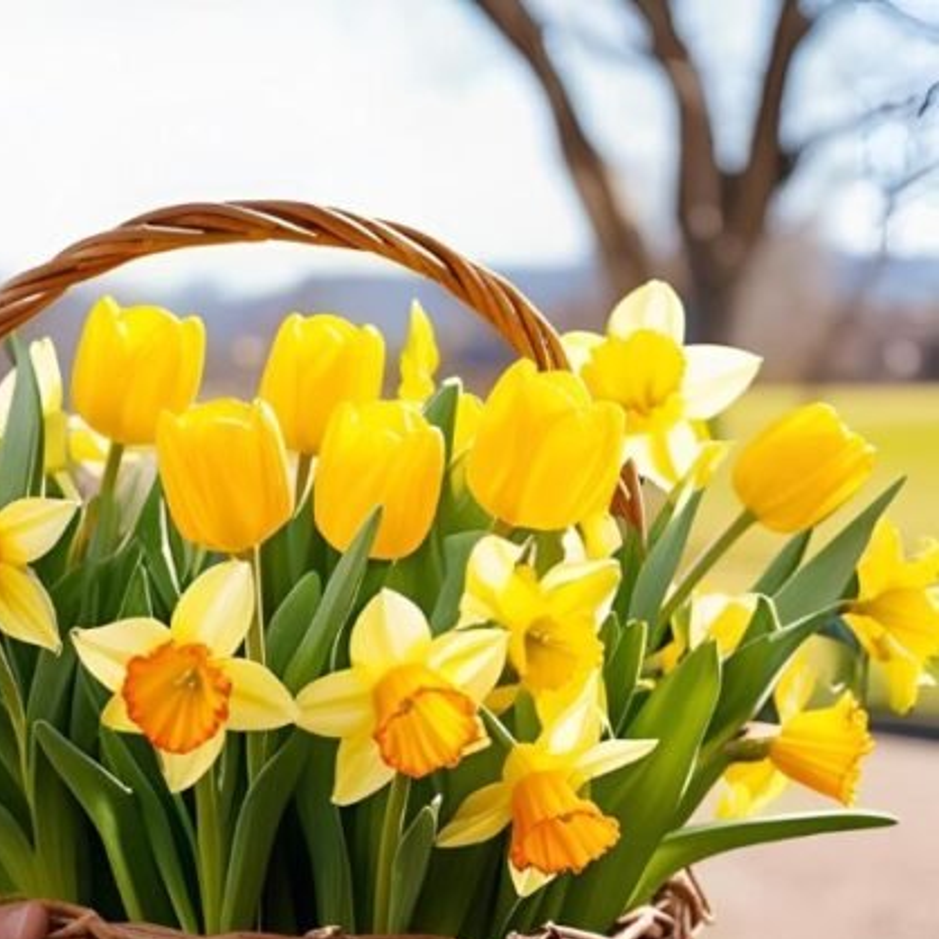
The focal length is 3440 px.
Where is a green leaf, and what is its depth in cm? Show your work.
Position in the image: (744, 839)
Opposite edges: (650, 861), (892, 816)
Size in pixels = sqrt((892 - 650)**2 + (861 - 816)**2) = 246 px
Real size ~ 9.6 cm
Depth = focal length * real size / size in pixels = 3440 * 9.6 / 246 = 134.2 cm
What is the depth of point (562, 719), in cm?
124.5
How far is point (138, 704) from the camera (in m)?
1.210
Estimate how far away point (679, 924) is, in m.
1.364
